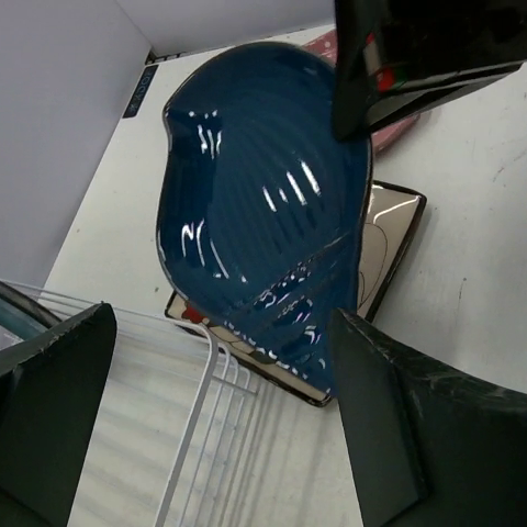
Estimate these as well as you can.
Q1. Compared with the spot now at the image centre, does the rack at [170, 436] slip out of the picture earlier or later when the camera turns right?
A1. earlier

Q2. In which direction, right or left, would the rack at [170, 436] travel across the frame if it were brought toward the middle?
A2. right

